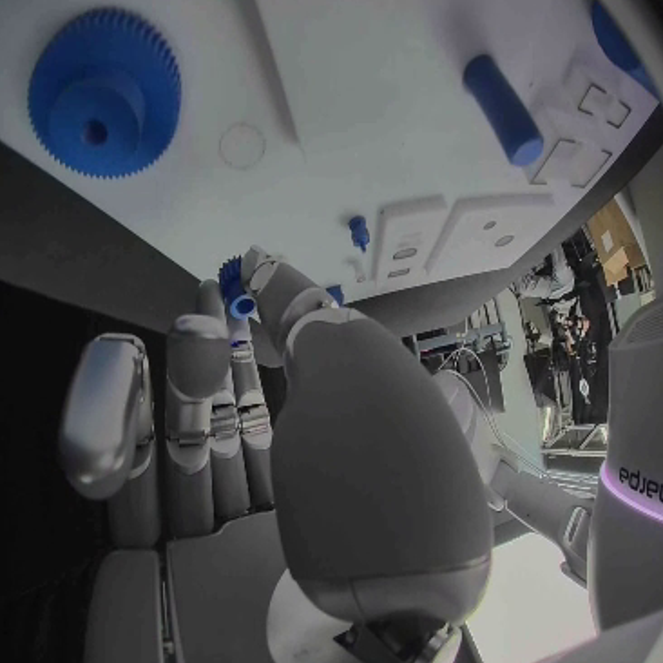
Pixel (388,149) appears at a camera distance of 12.6 centimeters.
Seen from the camera, pixel (294,254) lies at a depth of 20.6 centimeters.
Looking at pixel (194,160) and pixel (470,185), the camera sits closer to pixel (194,160).
Comparing pixel (317,102) with pixel (319,151), the nearer to the camera is pixel (317,102).
Measured point to point, pixel (470,185) and pixel (317,102) are 13.3 centimeters apart.
The camera depth at pixel (480,220) is 19.2 centimeters.
The straight-line distance between pixel (480,220) and pixel (388,149) is 11.9 centimeters.
